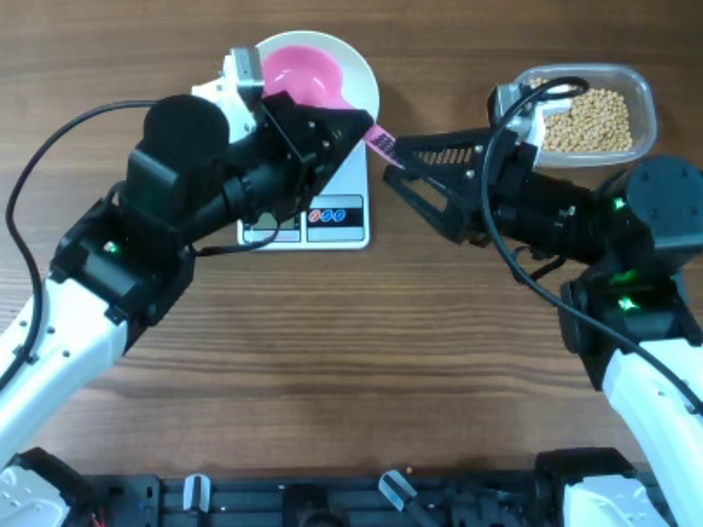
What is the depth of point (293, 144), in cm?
57.5
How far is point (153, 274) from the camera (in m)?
0.530
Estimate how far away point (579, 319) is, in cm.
59.0
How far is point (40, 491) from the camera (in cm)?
65.5
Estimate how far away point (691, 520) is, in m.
0.484
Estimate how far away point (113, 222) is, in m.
0.573
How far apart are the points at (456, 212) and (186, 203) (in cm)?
25.7
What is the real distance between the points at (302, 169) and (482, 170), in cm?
13.7
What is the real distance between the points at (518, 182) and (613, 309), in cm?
11.5
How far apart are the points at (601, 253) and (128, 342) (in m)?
0.362
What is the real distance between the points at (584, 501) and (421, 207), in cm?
27.5
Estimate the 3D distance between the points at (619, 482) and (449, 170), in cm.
29.8
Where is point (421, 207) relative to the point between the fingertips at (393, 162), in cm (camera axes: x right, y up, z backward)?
2.8, -3.7, -2.6
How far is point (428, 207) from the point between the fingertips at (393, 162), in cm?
5.6
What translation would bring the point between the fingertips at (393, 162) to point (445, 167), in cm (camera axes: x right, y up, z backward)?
5.0, -0.2, -3.4
